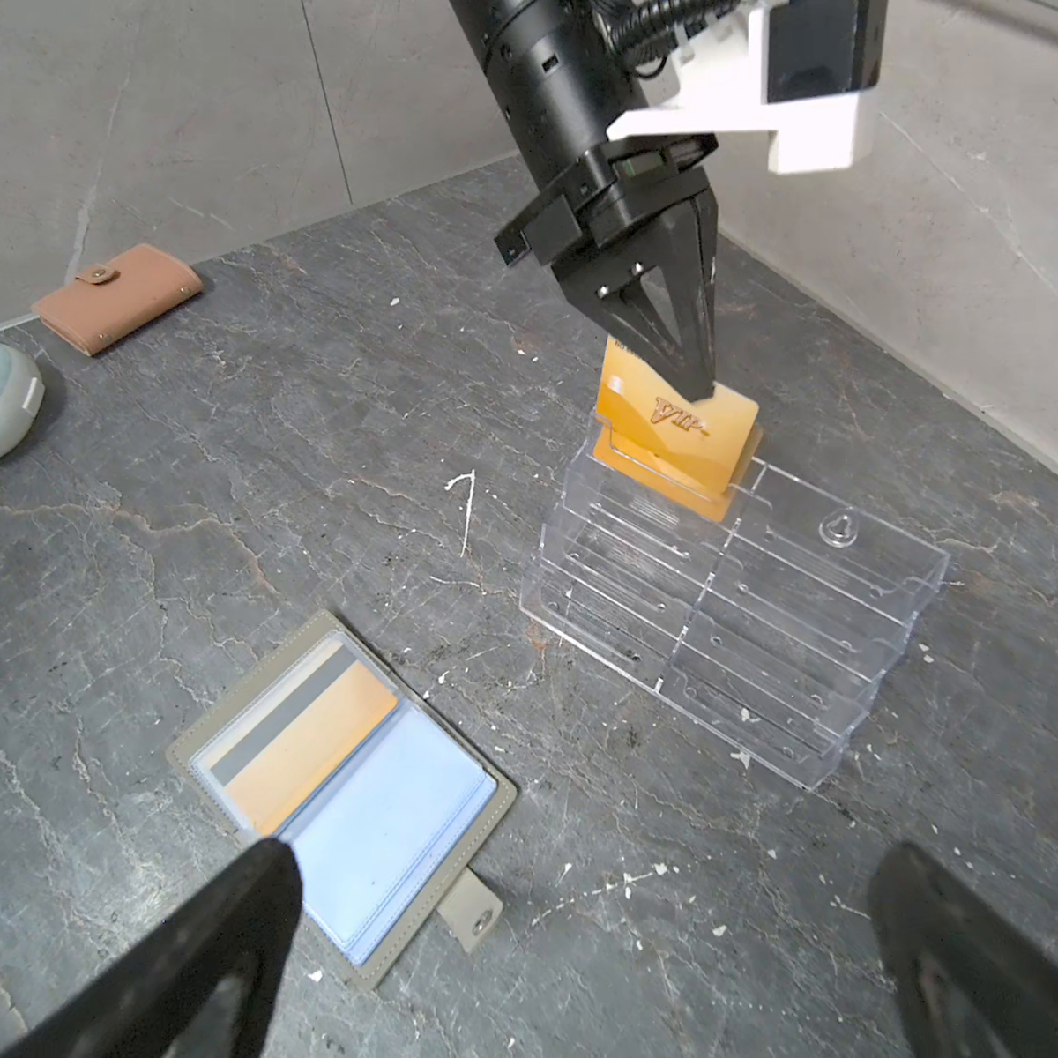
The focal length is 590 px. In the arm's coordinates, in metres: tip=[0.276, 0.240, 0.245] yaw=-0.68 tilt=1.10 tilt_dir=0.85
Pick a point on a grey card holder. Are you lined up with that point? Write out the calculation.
Grey card holder: at (403, 826)
Where the gripper would land if it went straight down: (556, 954)
Gap right in the picture ~ -0.081 m
Gap up in the picture ~ 0.049 m
Picture right, in the arm's axes = (cos(yaw), sin(yaw)) = (cos(-0.68), sin(-0.68)) = (0.778, -0.629)
Picture up, in the arm's axes = (-sin(yaw), cos(yaw)) = (0.629, 0.778)
Move = gap right * picture right + gap up * picture up = -0.081 * (0.778, -0.629) + 0.049 * (0.629, 0.778) = (-0.032, 0.089) m
Target = tip + move = (0.276, 0.240) + (-0.032, 0.089) = (0.244, 0.329) m
Distance to move = sqrt((-0.032)**2 + 0.089**2) = 0.095 m
Lined up (within 0.02 m)? 0.095 >= 0.02, so no
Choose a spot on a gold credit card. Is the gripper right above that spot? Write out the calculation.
Gold credit card: at (681, 429)
Where the gripper would land if it went straight down: (556, 954)
Gap right in the picture ~ 0.050 m
Gap up in the picture ~ 0.202 m
Picture right, in the arm's axes = (cos(yaw), sin(yaw)) = (cos(-0.68), sin(-0.68)) = (0.778, -0.629)
Picture up, in the arm's axes = (-sin(yaw), cos(yaw)) = (0.629, 0.778)
Move = gap right * picture right + gap up * picture up = 0.050 * (0.778, -0.629) + 0.202 * (0.629, 0.778) = (0.166, 0.126) m
Target = tip + move = (0.276, 0.240) + (0.166, 0.126) = (0.442, 0.366) m
Distance to move = sqrt(0.166**2 + 0.126**2) = 0.208 m
Lined up (within 0.02 m)? 0.208 >= 0.02, so no
